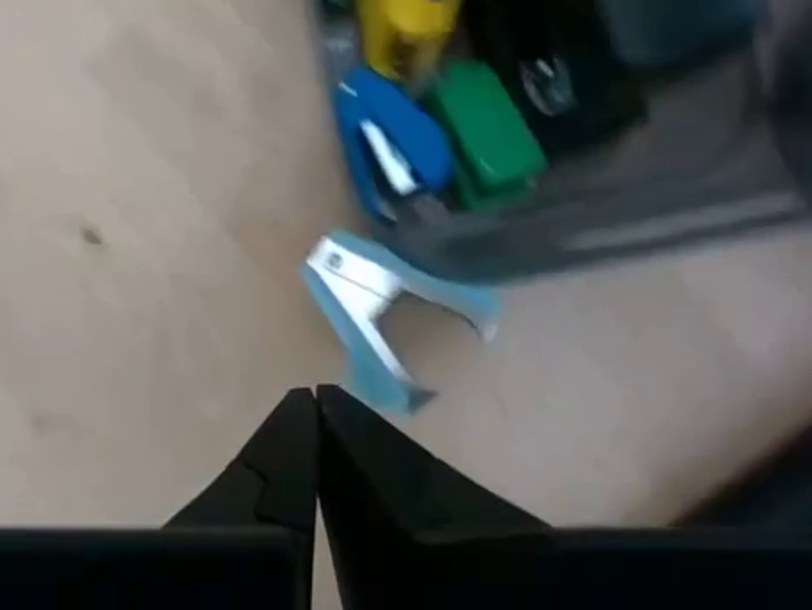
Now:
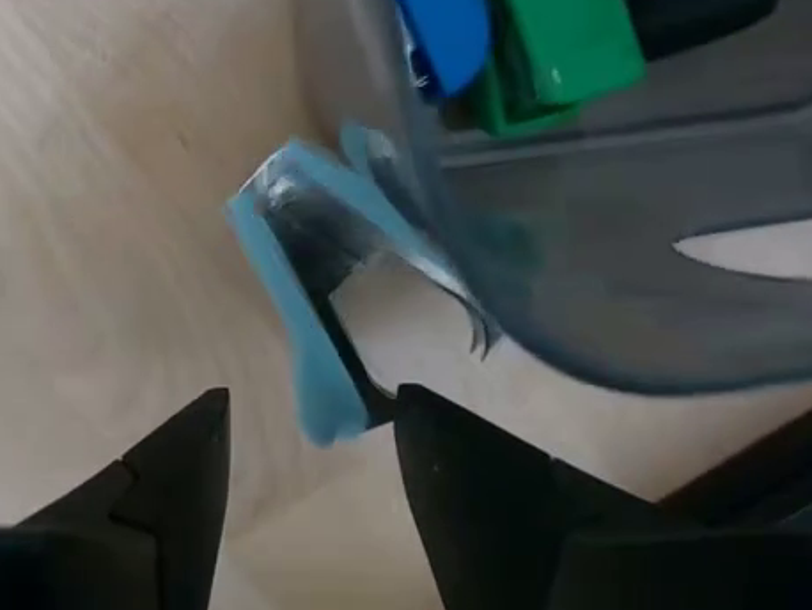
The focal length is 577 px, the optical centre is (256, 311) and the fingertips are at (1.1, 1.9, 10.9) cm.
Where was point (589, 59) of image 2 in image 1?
[506, 154]
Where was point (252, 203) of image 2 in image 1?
[315, 266]
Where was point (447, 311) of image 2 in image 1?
[458, 334]
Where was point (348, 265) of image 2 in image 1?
[383, 306]
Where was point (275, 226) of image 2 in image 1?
[331, 279]
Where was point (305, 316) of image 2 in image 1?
[357, 340]
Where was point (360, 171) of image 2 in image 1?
[383, 239]
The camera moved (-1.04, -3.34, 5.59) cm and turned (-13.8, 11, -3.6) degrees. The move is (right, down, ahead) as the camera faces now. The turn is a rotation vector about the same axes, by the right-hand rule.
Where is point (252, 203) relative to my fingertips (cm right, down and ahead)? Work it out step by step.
Same point in image 1: (315, 266)
Lens distortion: small
Corrected for the turn = (315, 266) rotated by (13.8, -11, 3.6) degrees = (211, 121)
Shift in y = 121 − 203 = -82 px
Pixels from centre = 121 − 311 = -190 px
Depth = (focal length × move down − pixels from centre × move ahead) ÷ shift = (577 × (-3.34) − (-190) × 5.59) ÷ (-82) = (-1927.18 − (-1062.1)) ÷ (-82) = -865.08 ÷ (-82) = 10.5 cm
Right of the camera = (x − centre x) × depth ÷ focal length = (252 − 256) × 10.5 ÷ 577 = -0.1 cm
Down from the camera = (y − centre y) × depth ÷ focal length = (203 − 311) × 10.5 ÷ 577 = -2.0 cm
From the fingertips = (right, down, depth) − fingertips = (-0.1, -2.0, 10.5) − (1.1, 1.9, 10.9) = (-1.2, -3.9, -0.4) cm
If I closed now, would that point be between the fingertips? no
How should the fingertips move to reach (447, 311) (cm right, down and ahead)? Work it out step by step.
Same point in image 1: (458, 334)
Lens distortion: small
Corrected for the turn = (458, 334) rotated by (13.8, -11, 3.6) degrees = (345, 204)
Shift in y = 204 − 311 = -107 px
Pixels from centre = 204 − 311 = -107 px
Depth = (focal length × move down − pixels from centre × move ahead) ÷ shift = (577 × (-3.34) − (-107) × 5.59) ÷ (-107) = (-1927.18 − (-598.13)) ÷ (-107) = -1329.05 ÷ (-107) = 12.4 cm
Right of the camera = (x − centre x) × depth ÷ focal length = (447 − 256) × 12.4 ÷ 577 = 4.1 cm
Down from the camera = (y − centre y) × depth ÷ focal length = (311 − 311) × 12.4 ÷ 577 = 0.0 cm
From the fingertips = (right, down, depth) − fingertips = (4.1, 0.0, 12.4) − (1.1, 1.9, 10.9) = (3.0, -1.9, 1.5) cm
If I closed now, would that point be between the fingertips? no
